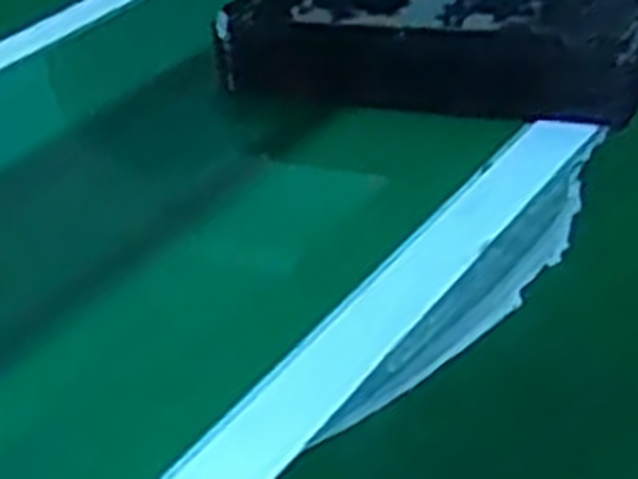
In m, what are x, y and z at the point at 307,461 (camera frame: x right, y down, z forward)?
(-0.005, 0.097, 0.543)

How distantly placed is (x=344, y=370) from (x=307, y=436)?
0.193 feet

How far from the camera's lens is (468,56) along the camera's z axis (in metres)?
0.85

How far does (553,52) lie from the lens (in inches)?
32.68

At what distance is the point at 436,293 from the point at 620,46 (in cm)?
25.0

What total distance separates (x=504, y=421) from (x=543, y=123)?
12.24 inches

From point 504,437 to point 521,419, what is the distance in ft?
0.06

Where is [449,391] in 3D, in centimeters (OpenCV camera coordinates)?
(6.1, 7.1, 58.5)

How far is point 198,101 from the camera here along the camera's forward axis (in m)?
0.93

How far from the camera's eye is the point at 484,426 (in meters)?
0.57

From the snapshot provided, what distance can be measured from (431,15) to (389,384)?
0.35 metres

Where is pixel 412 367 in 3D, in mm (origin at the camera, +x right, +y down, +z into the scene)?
(44, 61, 596)

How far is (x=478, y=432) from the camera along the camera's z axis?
56.7 cm

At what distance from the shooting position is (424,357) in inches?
23.63

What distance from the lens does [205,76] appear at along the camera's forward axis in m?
0.92

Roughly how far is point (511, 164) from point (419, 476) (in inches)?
11.82

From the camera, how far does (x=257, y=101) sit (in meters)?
0.92

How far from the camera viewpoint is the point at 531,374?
605 mm
